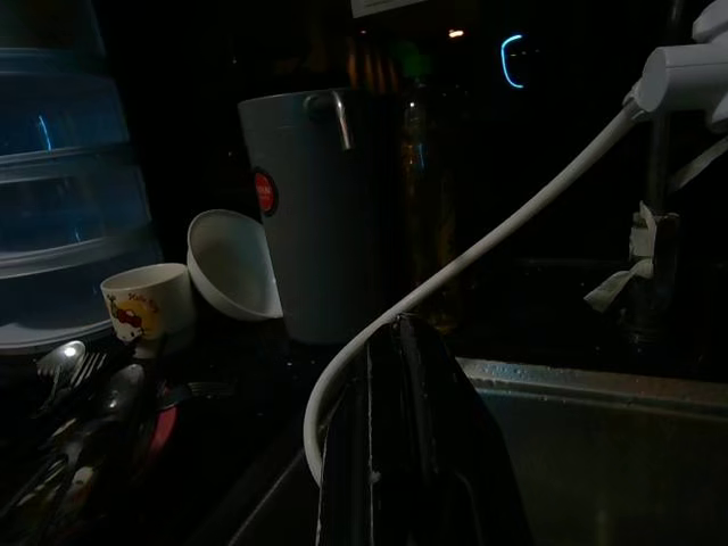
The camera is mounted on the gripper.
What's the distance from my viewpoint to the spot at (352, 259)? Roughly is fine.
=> 42cm
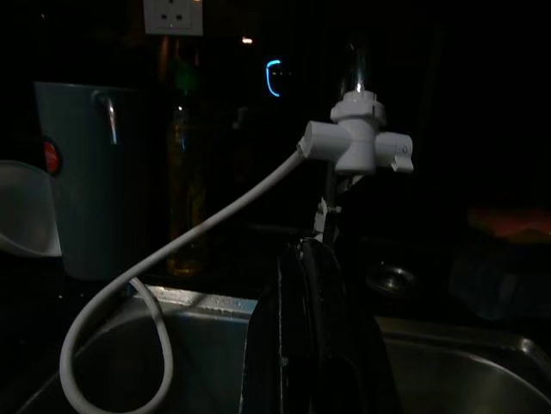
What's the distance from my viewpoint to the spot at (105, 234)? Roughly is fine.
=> 41cm
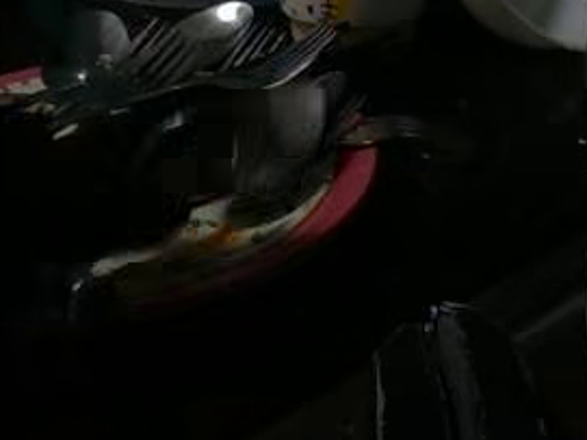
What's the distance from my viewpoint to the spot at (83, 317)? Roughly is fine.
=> 27cm
